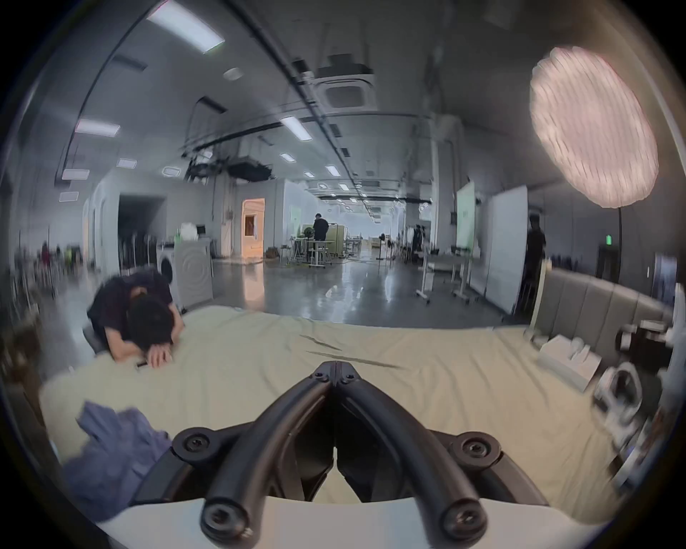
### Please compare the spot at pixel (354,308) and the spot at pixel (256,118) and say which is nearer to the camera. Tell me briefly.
Pretty sure it's the spot at pixel (354,308).

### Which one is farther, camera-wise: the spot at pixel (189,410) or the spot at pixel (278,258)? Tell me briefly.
That's the spot at pixel (278,258).

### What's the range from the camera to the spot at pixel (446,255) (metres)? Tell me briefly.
It's 2.96 m away.

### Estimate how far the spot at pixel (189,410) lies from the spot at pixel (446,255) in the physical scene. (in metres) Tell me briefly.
Somewhere around 3.38 m.

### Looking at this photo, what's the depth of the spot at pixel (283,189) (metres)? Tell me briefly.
About 6.53 m.

